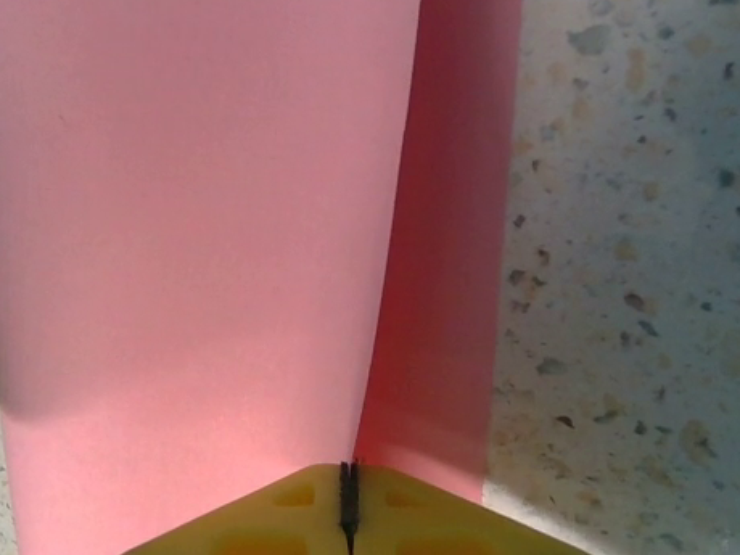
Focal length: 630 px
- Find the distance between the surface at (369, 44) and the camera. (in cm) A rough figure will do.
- Approx. 9 cm.
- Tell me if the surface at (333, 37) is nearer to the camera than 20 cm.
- Yes.
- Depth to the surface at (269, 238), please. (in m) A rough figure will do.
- Approx. 0.10 m.
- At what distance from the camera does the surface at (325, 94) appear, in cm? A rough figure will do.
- Approx. 9 cm.
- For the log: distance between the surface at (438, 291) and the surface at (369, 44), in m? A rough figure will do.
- Approx. 0.04 m.
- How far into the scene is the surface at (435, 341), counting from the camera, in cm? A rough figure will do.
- Approx. 10 cm.
